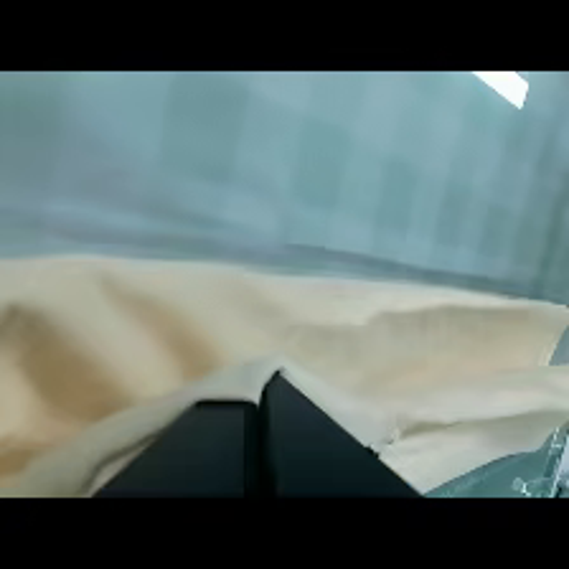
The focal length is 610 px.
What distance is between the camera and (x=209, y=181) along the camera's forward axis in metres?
0.25

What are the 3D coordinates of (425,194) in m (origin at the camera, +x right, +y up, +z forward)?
(0.099, 0.062, 0.377)

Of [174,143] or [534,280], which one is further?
[534,280]

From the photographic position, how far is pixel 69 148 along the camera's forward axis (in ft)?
0.66

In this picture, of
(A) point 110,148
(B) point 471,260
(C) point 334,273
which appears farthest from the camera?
(B) point 471,260

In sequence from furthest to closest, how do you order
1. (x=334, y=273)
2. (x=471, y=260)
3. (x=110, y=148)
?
1. (x=471, y=260)
2. (x=334, y=273)
3. (x=110, y=148)

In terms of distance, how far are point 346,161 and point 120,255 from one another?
5.47 inches

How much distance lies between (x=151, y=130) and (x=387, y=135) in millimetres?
158

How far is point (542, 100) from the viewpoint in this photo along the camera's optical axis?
48.0 centimetres

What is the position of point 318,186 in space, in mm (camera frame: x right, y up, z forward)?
(26, 53, 299)

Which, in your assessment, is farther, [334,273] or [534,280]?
[534,280]

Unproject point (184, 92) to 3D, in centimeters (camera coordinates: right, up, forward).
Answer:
(-3.0, 7.6, 22.9)

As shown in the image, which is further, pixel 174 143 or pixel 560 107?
pixel 560 107

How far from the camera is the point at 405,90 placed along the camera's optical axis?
1.104ft

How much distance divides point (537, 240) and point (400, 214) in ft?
0.79

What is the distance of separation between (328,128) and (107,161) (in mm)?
125

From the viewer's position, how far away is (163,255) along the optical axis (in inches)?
9.40

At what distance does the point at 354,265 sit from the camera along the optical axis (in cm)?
33.7

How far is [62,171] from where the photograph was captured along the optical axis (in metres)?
0.20

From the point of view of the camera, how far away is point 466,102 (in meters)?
0.39

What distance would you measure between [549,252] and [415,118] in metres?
0.29

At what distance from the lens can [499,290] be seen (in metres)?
0.50

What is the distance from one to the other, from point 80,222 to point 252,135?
8.8 cm
